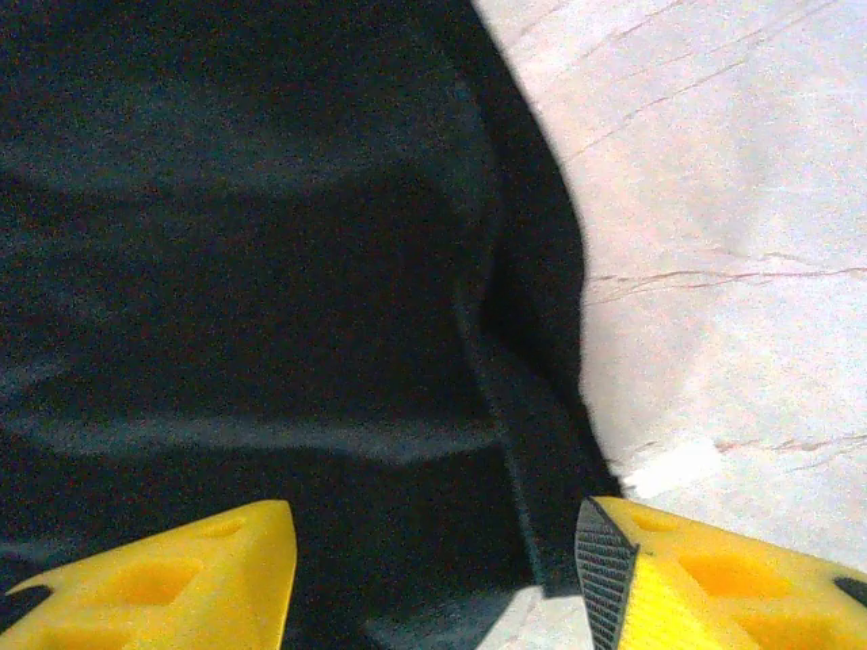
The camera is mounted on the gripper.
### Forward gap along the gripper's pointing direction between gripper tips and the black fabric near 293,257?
Estimated 70 millimetres.

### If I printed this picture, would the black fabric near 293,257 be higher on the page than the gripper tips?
Yes.

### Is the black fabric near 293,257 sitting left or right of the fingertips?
It's left for the black fabric near 293,257.

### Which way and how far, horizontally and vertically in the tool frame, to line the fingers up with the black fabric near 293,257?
It's 38 millimetres left and 25 millimetres up in the gripper's frame.

